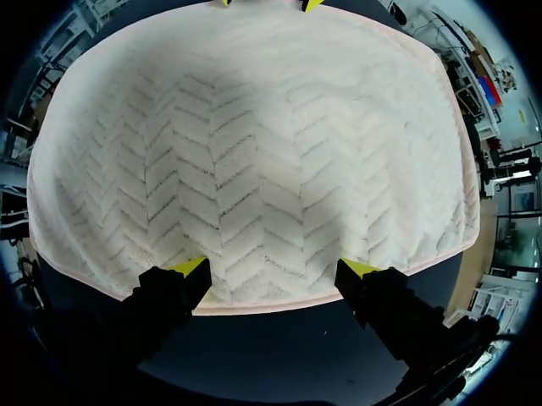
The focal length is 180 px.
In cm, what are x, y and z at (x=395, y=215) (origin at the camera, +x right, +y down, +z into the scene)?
(9.6, 1.1, 11.8)

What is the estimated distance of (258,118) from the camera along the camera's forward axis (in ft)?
0.376

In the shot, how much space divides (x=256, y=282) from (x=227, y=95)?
0.135 metres

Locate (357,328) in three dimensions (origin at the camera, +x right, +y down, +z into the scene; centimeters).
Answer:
(7.3, 11.2, 11.5)

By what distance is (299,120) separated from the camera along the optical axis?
0.117 m

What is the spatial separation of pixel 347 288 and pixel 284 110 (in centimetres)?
12.2

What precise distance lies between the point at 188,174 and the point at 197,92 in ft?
0.227

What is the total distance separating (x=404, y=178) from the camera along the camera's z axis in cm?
12.3

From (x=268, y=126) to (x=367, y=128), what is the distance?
0.081m

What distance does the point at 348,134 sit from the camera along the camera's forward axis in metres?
0.119

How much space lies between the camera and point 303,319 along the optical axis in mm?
110

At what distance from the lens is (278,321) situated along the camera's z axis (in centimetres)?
10.8

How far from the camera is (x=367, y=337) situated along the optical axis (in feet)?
0.379

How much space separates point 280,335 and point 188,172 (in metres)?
0.136

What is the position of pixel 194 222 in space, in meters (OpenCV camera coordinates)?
(-0.051, 0.013, 0.104)

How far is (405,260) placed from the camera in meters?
0.116

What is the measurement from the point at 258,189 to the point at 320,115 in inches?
2.83

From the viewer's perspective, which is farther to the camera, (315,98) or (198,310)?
(315,98)

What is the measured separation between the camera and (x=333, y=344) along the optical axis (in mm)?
111
